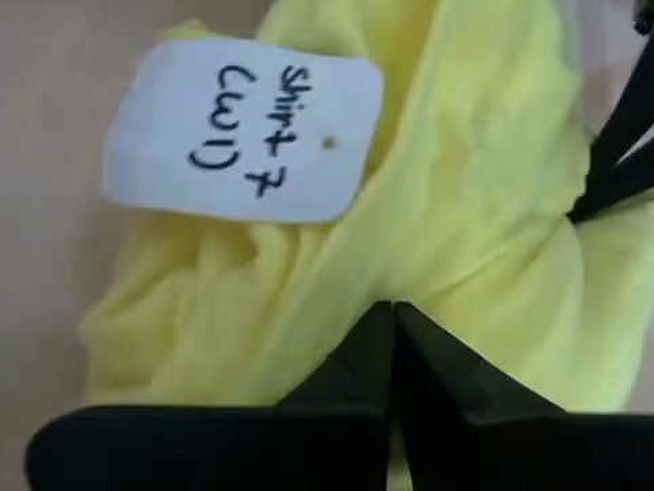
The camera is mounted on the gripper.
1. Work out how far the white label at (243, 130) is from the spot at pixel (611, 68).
The direct distance between the white label at (243, 130) and the spot at pixel (611, 68) works out to 0.368 metres.
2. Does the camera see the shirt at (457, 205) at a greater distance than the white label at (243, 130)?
Yes
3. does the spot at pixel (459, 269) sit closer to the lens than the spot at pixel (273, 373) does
No
